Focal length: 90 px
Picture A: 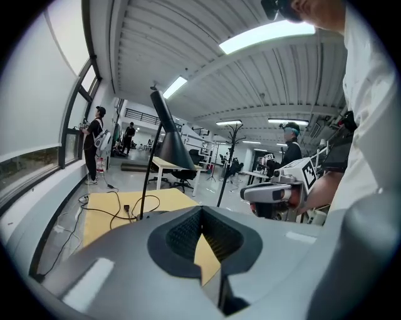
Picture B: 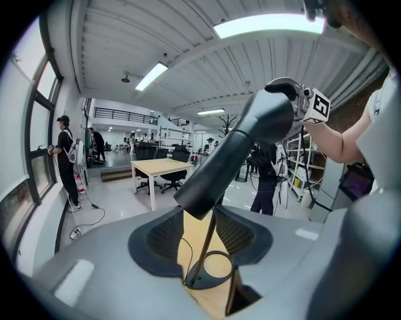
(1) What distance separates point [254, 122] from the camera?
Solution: 14 cm
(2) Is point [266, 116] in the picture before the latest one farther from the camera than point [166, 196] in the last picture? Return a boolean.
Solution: true
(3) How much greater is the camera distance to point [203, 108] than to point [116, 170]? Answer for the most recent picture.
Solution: 112 cm
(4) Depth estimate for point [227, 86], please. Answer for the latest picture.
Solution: 219 cm
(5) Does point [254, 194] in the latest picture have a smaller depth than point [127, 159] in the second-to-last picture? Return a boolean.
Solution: true
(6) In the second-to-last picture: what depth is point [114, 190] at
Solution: 155 cm
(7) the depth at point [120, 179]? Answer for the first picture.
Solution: 207 cm
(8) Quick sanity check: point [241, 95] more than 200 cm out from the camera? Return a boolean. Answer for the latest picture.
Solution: true
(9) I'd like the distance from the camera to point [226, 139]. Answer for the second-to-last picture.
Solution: 511 cm
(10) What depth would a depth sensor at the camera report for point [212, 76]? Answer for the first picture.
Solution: 179 cm
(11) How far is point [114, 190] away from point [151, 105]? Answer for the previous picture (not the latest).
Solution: 363 cm
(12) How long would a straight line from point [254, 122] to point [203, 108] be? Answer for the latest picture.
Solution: 410 cm
